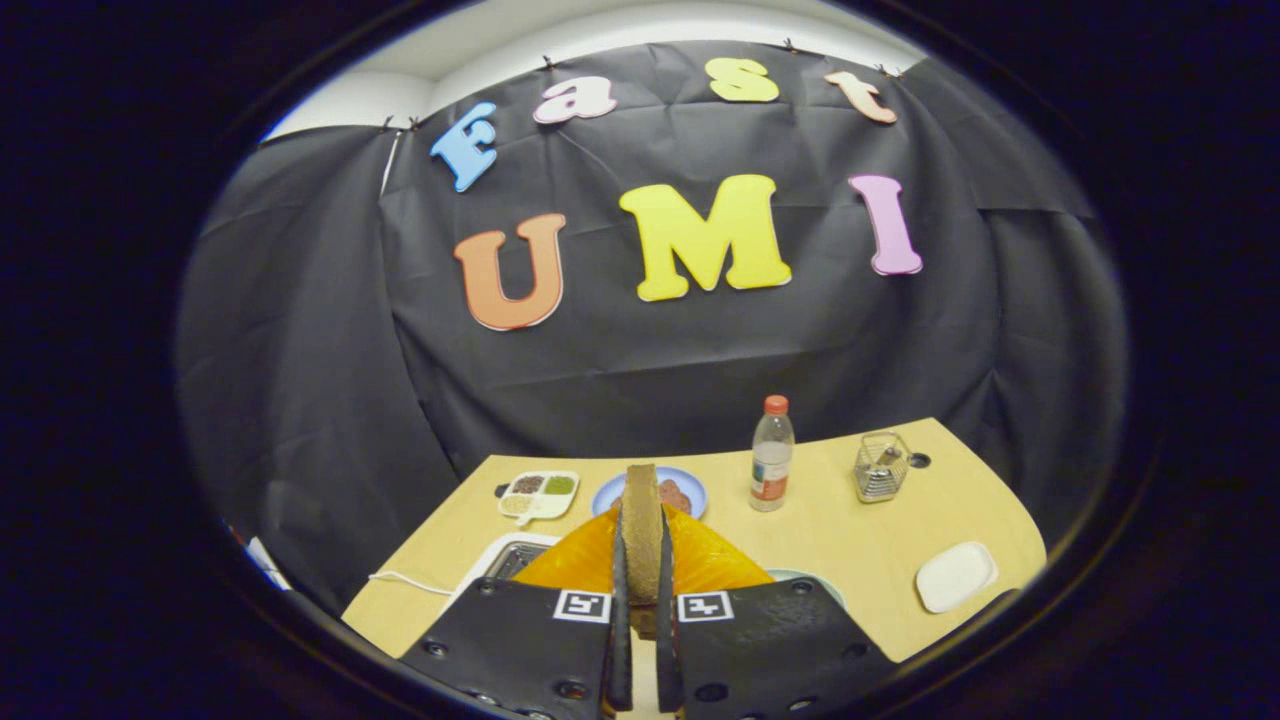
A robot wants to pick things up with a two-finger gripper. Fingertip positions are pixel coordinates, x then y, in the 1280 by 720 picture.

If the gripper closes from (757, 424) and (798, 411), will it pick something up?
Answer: Yes

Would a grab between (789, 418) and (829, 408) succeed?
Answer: No

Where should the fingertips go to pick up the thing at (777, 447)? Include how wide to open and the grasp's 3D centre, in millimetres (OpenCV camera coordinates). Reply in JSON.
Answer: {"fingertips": [[753, 420], [796, 411]], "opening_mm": 70, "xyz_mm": [182, 81, 437]}

